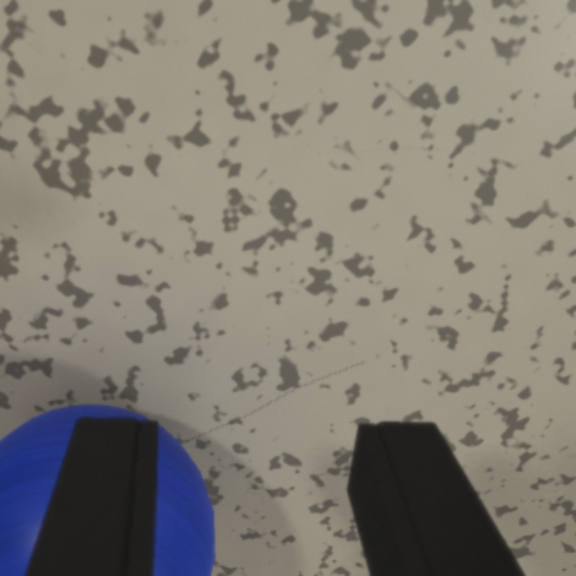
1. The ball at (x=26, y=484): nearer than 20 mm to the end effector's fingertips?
Nope
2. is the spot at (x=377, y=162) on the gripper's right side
Yep
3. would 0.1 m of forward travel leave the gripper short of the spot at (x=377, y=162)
Nope
